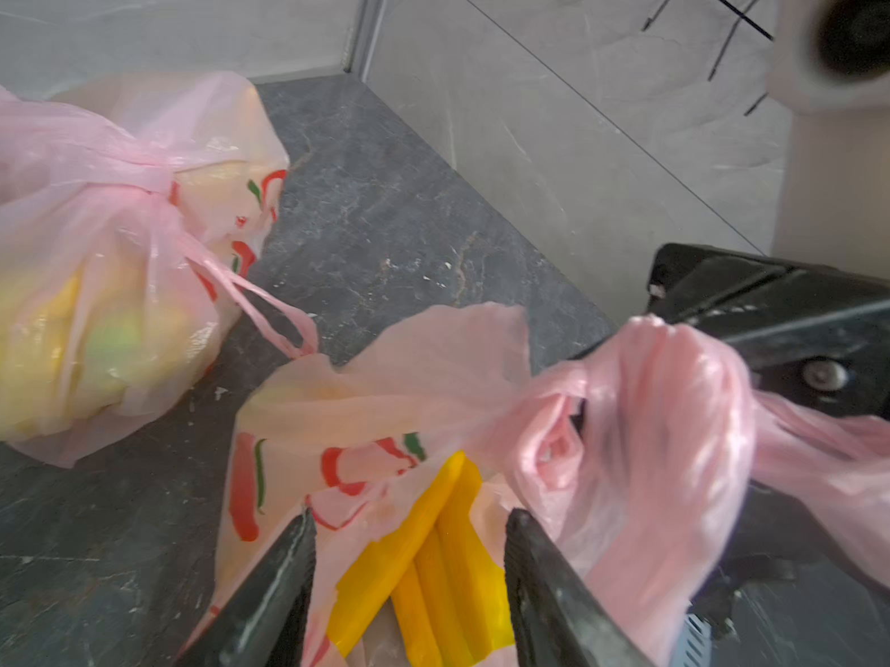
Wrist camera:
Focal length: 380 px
the plastic bag @ x=56, y=308 sideways correction (centimetres; count right as positive): -19.4
up-down alignment to the plastic bag @ x=56, y=308, tool frame (centimetres; positive means down): -0.1
fingertip plane to the plastic bag @ x=56, y=308 (centimetres): 12.6
